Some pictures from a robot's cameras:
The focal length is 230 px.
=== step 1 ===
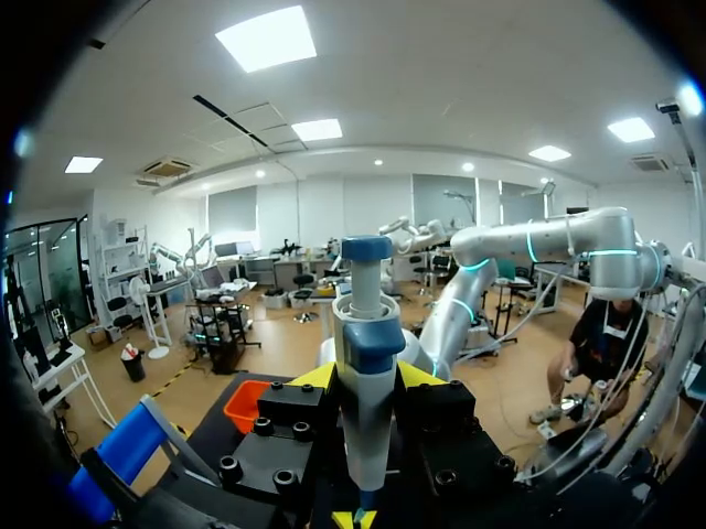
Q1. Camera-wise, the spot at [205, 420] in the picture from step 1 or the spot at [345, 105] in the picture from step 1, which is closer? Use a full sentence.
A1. The nearer to the camera, of the spot at [205, 420] in the picture from step 1 and the spot at [345, 105] in the picture from step 1, is the spot at [205, 420] in the picture from step 1.

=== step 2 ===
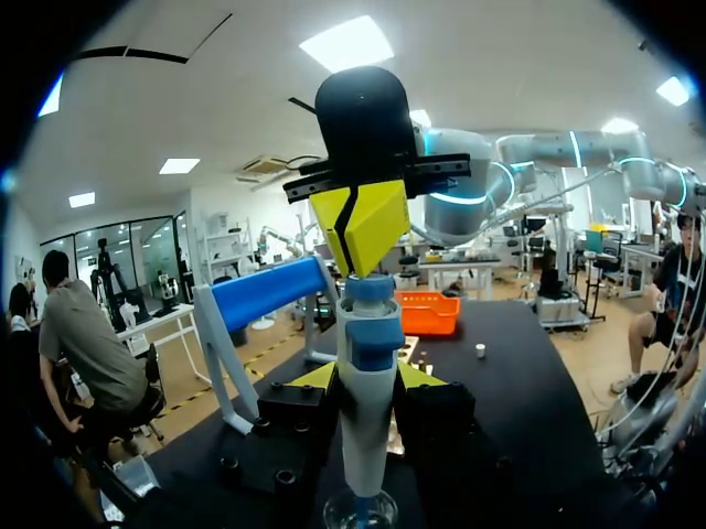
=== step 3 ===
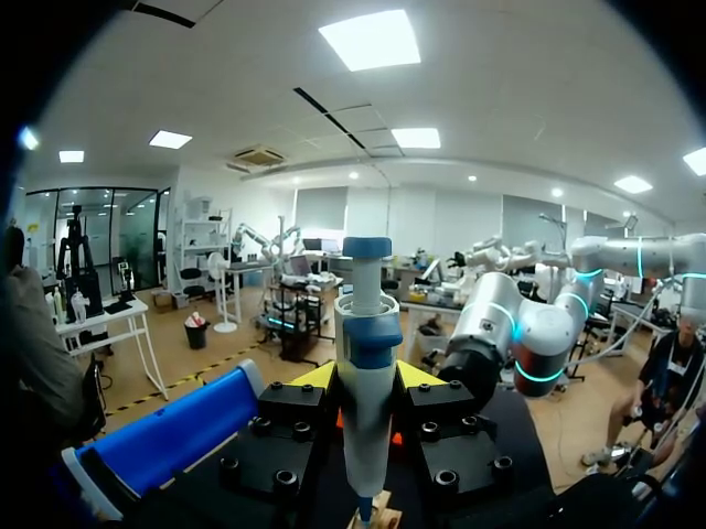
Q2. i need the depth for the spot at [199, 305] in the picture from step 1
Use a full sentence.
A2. Relative to the camera, the spot at [199, 305] in the picture from step 1 sits at a depth of 1.58 m.

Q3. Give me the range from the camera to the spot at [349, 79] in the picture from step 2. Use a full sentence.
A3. From the lens, the spot at [349, 79] in the picture from step 2 is about 0.12 m away.

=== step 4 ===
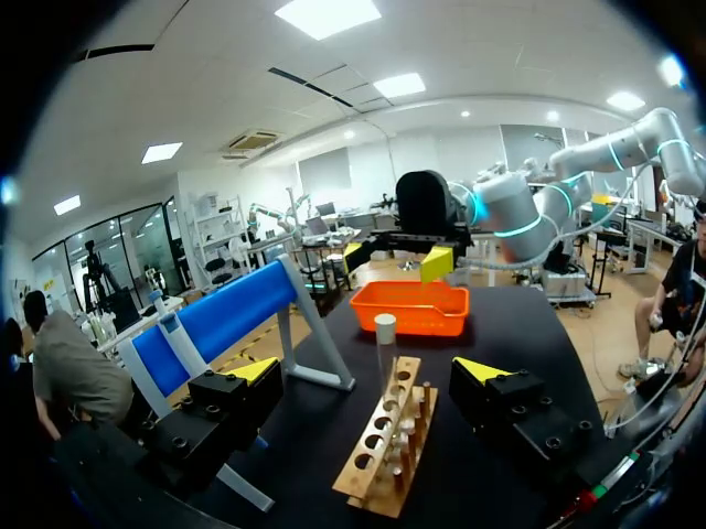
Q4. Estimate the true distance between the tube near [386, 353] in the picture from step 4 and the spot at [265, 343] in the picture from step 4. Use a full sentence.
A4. The spot at [265, 343] in the picture from step 4 lies at a distance from the tube near [386, 353] in the picture from step 4 of about 2.11 m.

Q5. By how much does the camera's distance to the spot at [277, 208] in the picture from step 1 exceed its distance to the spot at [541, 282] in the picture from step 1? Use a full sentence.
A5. Compared with the spot at [541, 282] in the picture from step 1, the spot at [277, 208] in the picture from step 1 is farther from the lens by 2.22 m.

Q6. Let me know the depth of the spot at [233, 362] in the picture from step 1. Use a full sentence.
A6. The spot at [233, 362] in the picture from step 1 lies at roughly 2.02 m from the camera.

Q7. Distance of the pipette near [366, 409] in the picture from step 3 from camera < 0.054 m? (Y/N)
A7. N

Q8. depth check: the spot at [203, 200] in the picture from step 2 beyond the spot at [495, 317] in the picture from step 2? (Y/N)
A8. Y

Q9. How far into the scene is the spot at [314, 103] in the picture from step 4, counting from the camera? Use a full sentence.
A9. The picture puts the spot at [314, 103] in the picture from step 4 at a depth of 2.56 m.

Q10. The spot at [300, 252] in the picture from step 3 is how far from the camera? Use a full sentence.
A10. From where the picture was taken, the spot at [300, 252] in the picture from step 3 is about 3.31 m away.

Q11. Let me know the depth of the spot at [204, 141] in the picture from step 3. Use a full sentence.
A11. The depth of the spot at [204, 141] in the picture from step 3 is 2.44 m.

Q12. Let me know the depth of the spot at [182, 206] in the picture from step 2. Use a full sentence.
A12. The distance from the camera to the spot at [182, 206] in the picture from step 2 is 3.91 m.

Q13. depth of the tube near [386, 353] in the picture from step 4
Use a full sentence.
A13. The tube near [386, 353] in the picture from step 4 is at a depth of 0.24 m.

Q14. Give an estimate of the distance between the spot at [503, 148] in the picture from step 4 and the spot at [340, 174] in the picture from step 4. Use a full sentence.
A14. The spot at [503, 148] in the picture from step 4 and the spot at [340, 174] in the picture from step 4 sit about 4.08 m from each other.

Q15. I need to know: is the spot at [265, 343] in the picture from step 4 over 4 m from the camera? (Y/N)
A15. N

